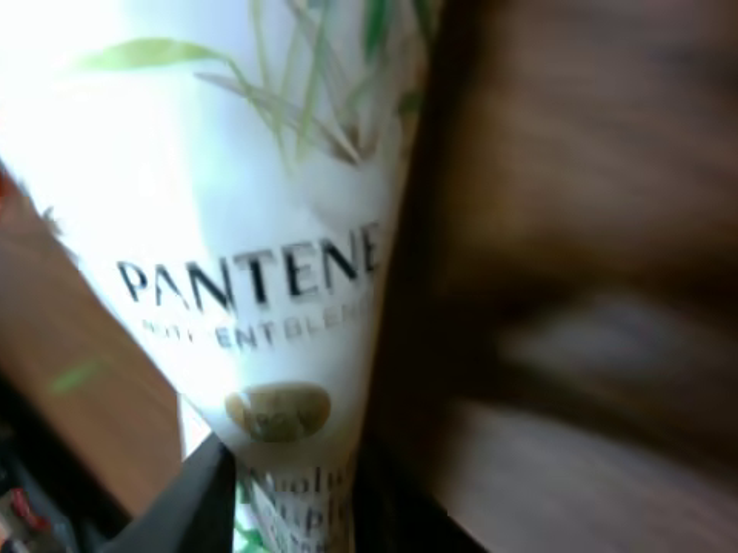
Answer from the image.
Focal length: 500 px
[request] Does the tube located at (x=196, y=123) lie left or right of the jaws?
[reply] left
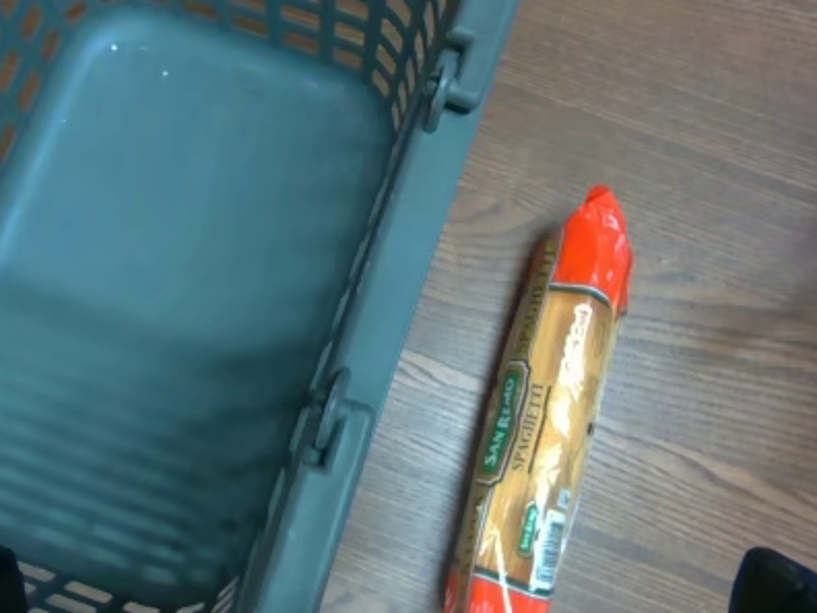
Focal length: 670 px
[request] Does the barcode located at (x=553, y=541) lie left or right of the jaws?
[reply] right
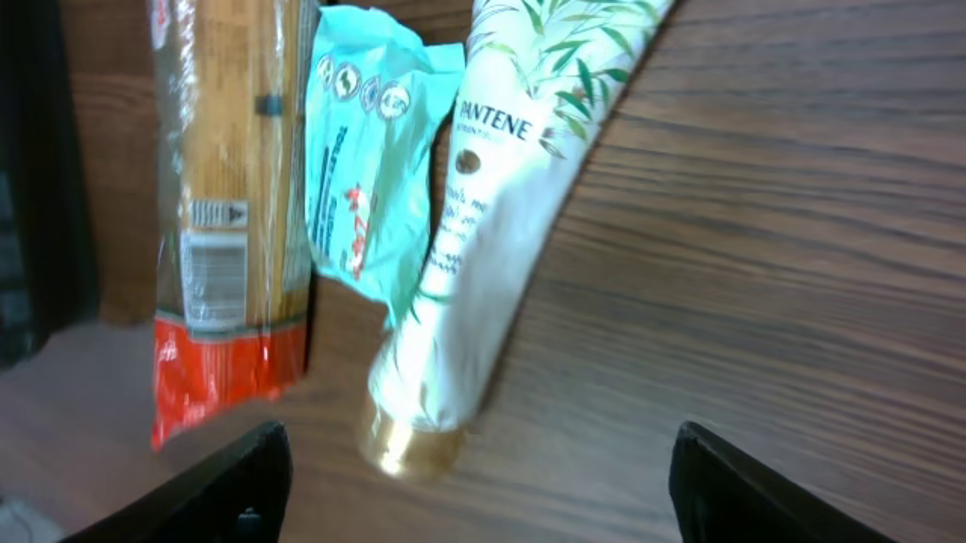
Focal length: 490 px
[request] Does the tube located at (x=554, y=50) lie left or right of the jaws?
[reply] right
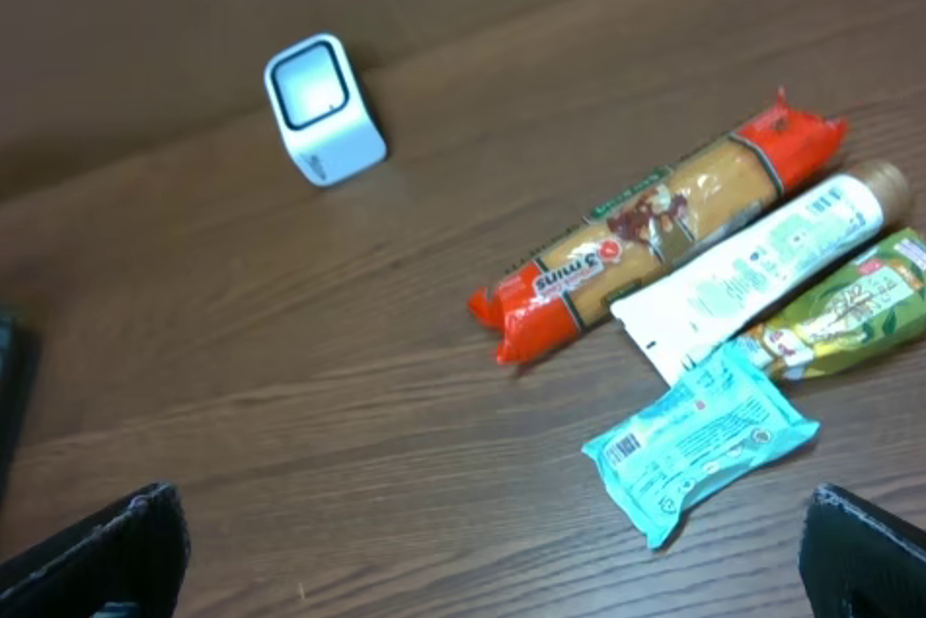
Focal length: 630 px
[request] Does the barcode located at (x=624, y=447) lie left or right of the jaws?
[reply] right
